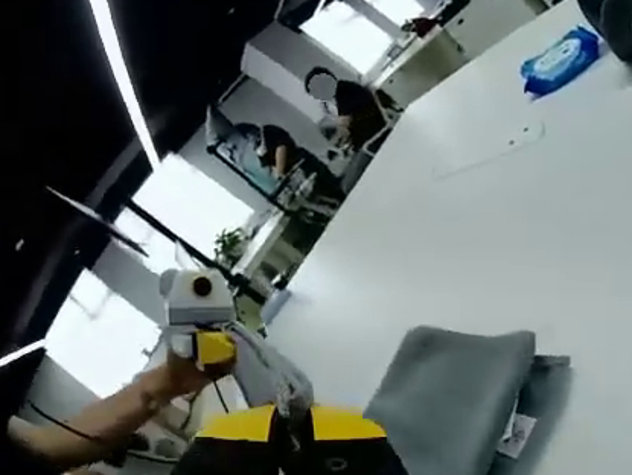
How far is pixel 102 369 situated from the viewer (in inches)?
149.28

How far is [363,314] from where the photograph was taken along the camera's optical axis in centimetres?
48.3

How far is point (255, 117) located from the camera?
4840mm

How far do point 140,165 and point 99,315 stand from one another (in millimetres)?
2389

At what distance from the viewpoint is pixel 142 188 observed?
14.642ft

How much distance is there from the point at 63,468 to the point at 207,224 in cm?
464.9

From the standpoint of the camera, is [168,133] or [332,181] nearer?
[332,181]

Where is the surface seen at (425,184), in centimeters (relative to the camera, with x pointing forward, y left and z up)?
(60.3, -21.6, 10.5)

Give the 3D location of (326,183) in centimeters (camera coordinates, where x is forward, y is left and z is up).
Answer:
(272.8, -9.5, 46.3)

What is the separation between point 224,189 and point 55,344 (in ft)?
12.355

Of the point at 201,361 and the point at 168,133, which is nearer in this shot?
the point at 201,361

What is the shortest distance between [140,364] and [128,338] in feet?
1.437

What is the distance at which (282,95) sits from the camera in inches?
182.16

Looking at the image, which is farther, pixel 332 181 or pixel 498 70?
pixel 332 181

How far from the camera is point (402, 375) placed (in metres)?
0.313

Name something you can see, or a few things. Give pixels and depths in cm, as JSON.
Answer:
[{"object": "white tag", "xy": [520, 433], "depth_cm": 16.0}, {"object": "towel", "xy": [448, 392], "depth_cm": 24.5}]

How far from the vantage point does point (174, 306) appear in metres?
0.321

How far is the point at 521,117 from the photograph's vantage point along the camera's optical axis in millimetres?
424
